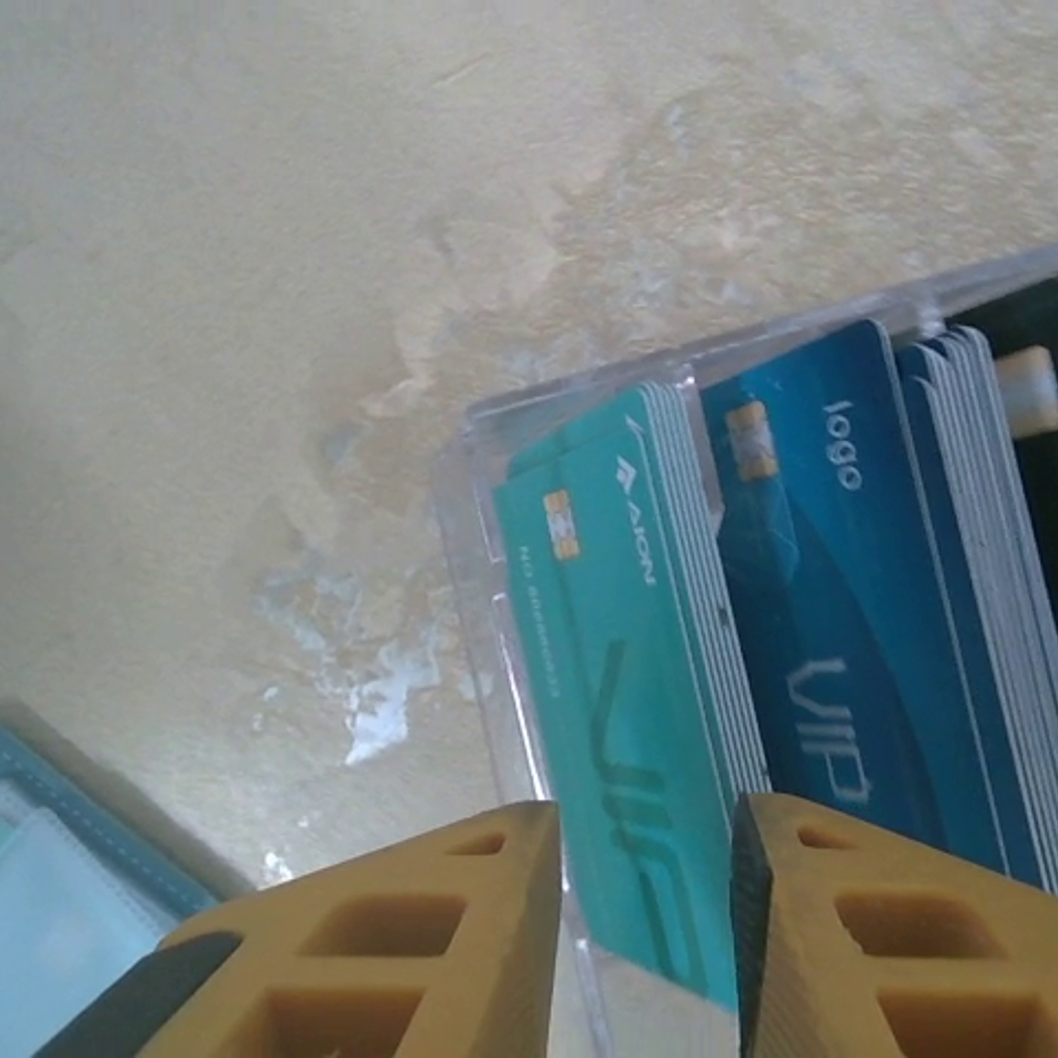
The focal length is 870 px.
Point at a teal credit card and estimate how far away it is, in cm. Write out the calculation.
Location: (644, 715)
Endpoints: (581, 420), (705, 995)
Span in the image = √((705 - 581)² + (995 - 420)²) = 588 px
Real span ≈ 8.8 cm
Distance = focal length · real span / span in the image = 870 · 8.8 / 588 = 13.0 cm
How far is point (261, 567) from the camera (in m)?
0.174
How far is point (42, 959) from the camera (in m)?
0.165
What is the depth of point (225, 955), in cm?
6.2
